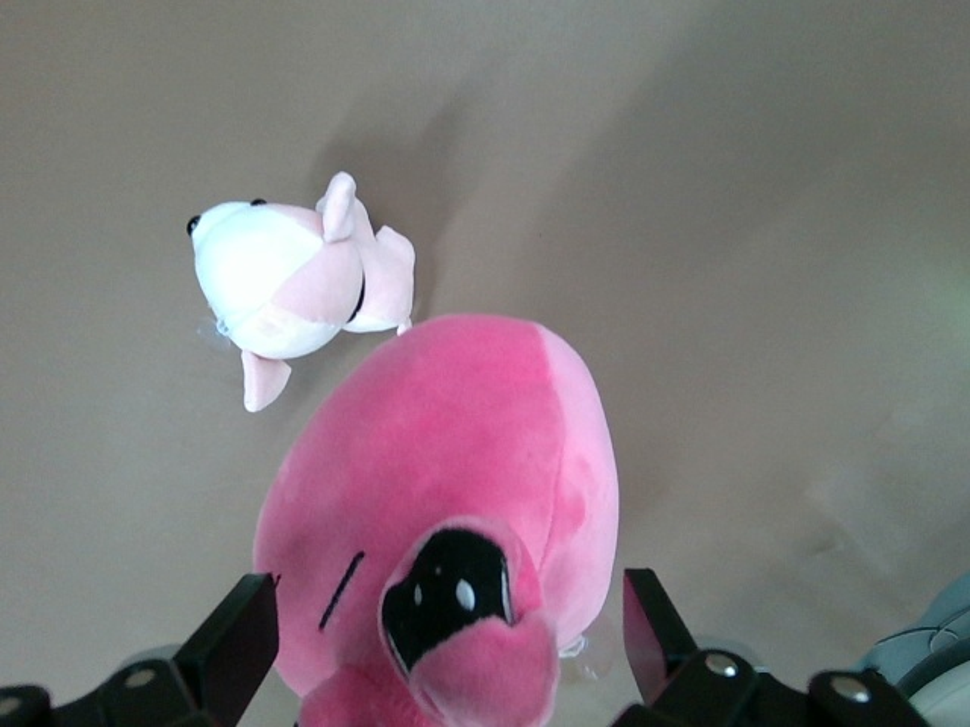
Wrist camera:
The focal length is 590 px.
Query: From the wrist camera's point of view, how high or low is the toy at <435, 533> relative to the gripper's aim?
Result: To line the gripper up with the toy at <435, 533> in its own frame, it must move 0.015m up.
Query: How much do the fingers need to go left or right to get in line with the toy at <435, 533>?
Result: Measured sideways from the fingers, the position of the toy at <435, 533> is 0.003m left.
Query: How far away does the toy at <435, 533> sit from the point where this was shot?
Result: Along the camera's viewing axis, the toy at <435, 533> is 0.157m out.
